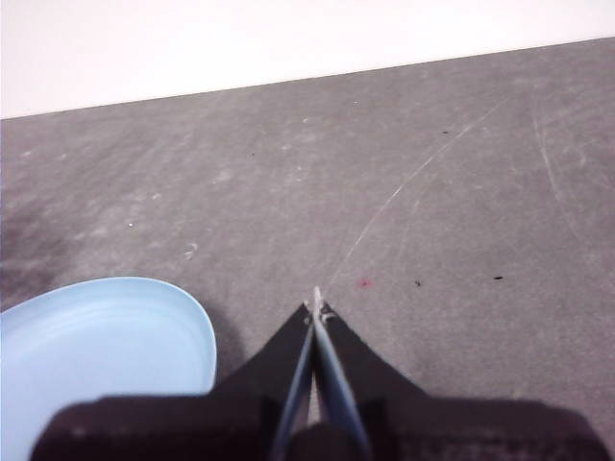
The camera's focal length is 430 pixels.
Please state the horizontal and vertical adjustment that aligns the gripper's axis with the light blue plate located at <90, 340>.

15.2 cm to the left, then 10.6 cm down.

